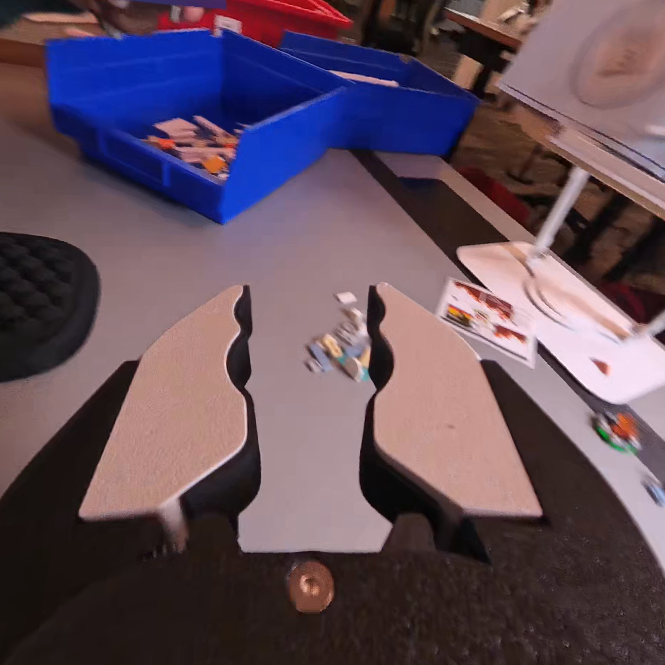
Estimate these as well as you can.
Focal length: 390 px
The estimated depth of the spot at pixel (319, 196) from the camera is 48.7 cm.
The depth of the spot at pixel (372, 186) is 54.9 cm.
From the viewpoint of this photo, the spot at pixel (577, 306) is 45.9 cm away.
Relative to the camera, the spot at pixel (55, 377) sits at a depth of 23.4 cm.
